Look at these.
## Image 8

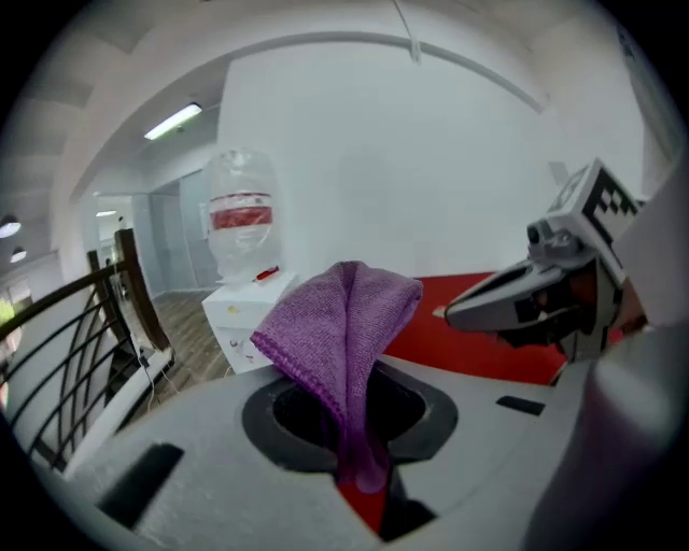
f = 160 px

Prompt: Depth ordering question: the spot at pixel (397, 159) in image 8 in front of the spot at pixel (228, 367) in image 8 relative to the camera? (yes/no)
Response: Yes.

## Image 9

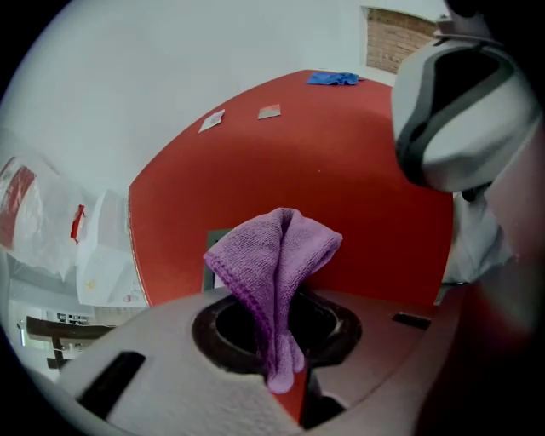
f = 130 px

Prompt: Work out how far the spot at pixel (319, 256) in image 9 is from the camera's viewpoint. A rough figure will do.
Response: It's about 93 mm away.

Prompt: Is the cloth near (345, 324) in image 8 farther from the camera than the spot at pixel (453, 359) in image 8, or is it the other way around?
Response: The spot at pixel (453, 359) in image 8 is deeper.

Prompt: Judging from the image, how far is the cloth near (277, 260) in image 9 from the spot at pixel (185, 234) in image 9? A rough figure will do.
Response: Best guess: 175 mm.

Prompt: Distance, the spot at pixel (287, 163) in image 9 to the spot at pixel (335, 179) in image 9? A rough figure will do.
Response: Just about 81 mm.

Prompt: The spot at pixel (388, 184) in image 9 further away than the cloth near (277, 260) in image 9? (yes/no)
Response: Yes.

